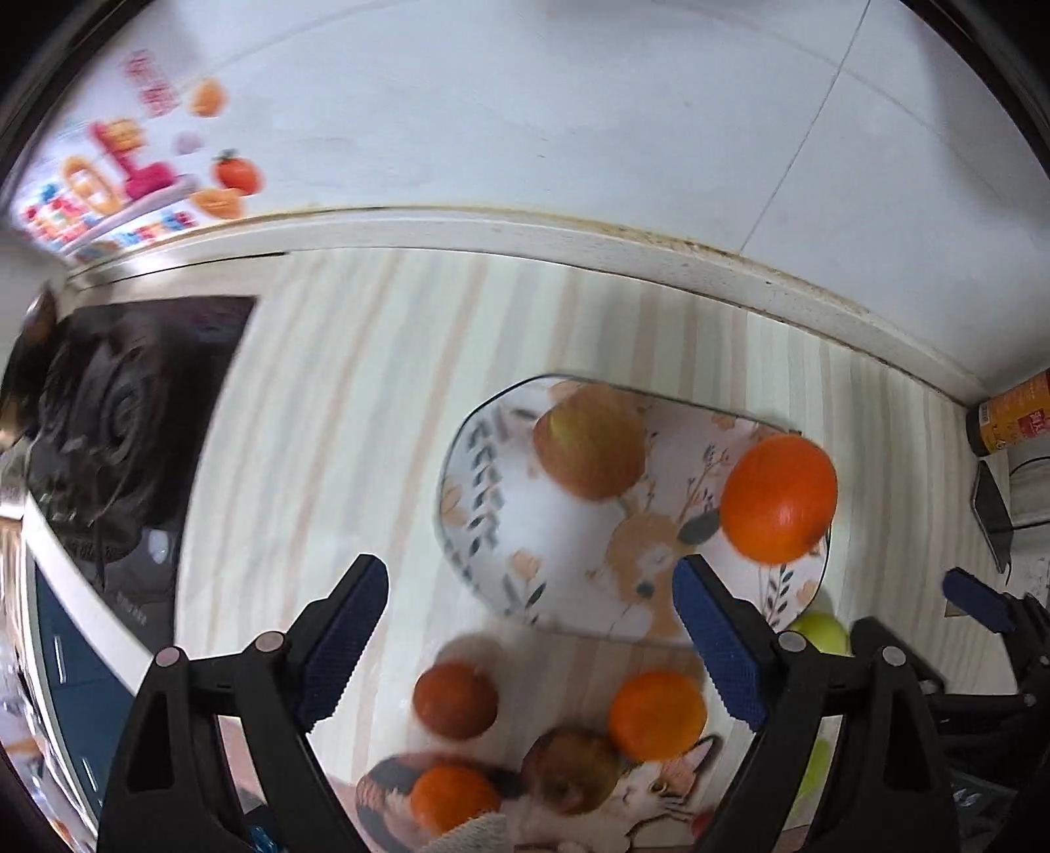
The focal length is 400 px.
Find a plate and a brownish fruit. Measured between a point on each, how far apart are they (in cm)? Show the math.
Plate: pixel (556, 561), depth: about 25.7 cm
Brownish fruit: pixel (588, 442), depth: about 21.4 cm
Offset across the image: about 7.9 cm
Depth offset = 25.7 - 21.4 = 4.3 cm
Total distance = sqrt(offset across the image^2 + depth offset^2) = sqrt(7.9^2 + 4.3^2) = 9.0 cm
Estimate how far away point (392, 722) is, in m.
0.238
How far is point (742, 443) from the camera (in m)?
0.260
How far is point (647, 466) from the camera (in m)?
0.270
